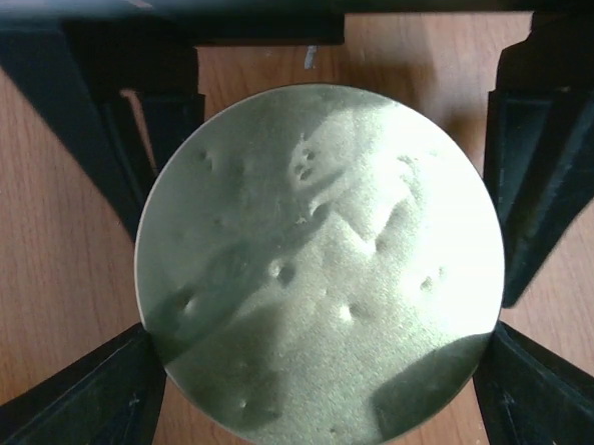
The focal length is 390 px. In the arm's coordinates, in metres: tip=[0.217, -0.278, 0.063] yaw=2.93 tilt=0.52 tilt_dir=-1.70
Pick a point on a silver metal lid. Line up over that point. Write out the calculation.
Silver metal lid: at (319, 247)
Spot straight below the gripper: (319, 348)
Error right in the picture ≈ 0.001 m
Error up in the picture ≈ 0.025 m
Picture right, in the arm's axes = (cos(yaw), sin(yaw)) = (cos(2.93), sin(2.93)) = (-0.978, 0.210)
Picture up, in the arm's axes = (-sin(yaw), cos(yaw)) = (-0.210, -0.978)
Move = error right × picture right + error up × picture up = 0.001 × (-0.978, 0.210) + 0.025 × (-0.210, -0.978) = (-0.006, -0.024) m
Target = tip + move = (0.217, -0.278) + (-0.006, -0.024) = (0.211, -0.302) m
Length of the move = √((-0.006)² + (-0.024)²) = 0.025 m
Already lined up (within 0.02 m)? 0.025 ≥ 0.02, so no
